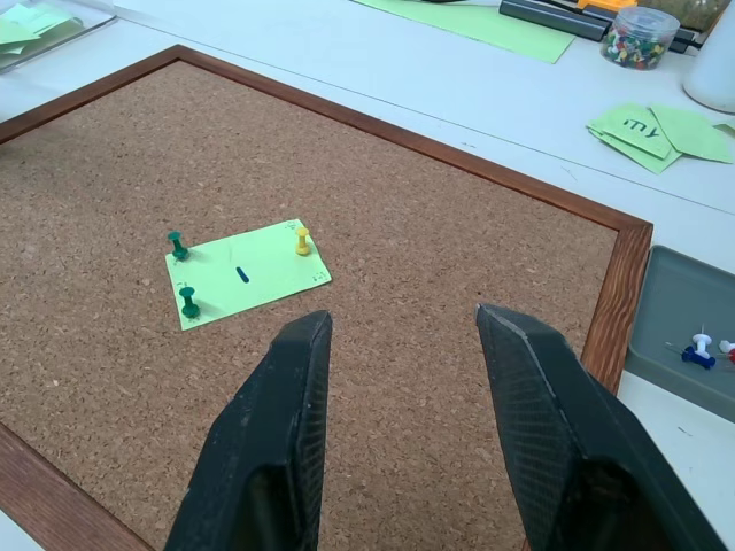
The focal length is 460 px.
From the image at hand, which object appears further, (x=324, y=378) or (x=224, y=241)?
(x=224, y=241)

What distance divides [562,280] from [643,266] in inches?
2.04

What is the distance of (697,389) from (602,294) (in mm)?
60

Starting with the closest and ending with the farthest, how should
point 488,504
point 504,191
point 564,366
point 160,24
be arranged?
point 564,366, point 488,504, point 504,191, point 160,24

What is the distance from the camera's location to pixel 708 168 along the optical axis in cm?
35.8

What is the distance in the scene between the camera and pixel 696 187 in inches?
13.32

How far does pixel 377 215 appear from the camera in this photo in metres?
0.263

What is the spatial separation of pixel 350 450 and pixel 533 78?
403 mm

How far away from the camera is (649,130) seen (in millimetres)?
380

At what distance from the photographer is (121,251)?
0.762 ft

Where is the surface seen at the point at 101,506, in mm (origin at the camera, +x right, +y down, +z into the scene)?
(-92, 81, 158)

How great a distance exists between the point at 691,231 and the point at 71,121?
0.425m

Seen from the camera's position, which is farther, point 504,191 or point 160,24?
point 160,24

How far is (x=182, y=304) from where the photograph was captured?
214 mm

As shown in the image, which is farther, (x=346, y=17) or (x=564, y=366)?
(x=346, y=17)

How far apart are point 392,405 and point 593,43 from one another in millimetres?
509

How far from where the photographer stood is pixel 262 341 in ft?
0.671

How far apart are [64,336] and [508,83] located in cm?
40.7

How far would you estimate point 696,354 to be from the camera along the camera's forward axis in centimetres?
22.0

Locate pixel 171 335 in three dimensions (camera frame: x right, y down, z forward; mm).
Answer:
(-86, 26, 203)

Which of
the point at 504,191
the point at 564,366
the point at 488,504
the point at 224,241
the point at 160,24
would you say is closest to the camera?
the point at 564,366

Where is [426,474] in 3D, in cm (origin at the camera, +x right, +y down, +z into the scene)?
(2.4, 7.6, 17.3)

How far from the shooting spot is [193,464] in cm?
16.8
